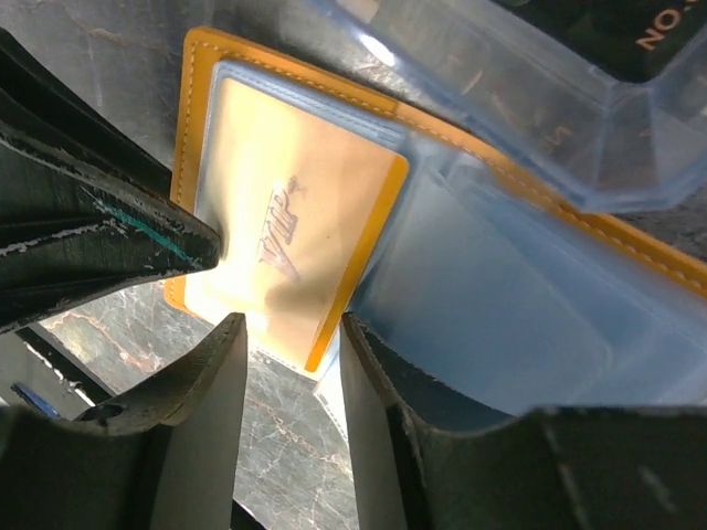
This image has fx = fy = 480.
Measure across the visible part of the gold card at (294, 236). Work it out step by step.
Actual size ≈ 5.7 cm
Opposite edges: (197, 192), (364, 268)
Size in pixels = √((364 − 197)² + (268 − 192)²) = 183 px
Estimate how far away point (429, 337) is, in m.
0.133
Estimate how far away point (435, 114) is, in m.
0.112
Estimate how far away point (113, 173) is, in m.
0.121
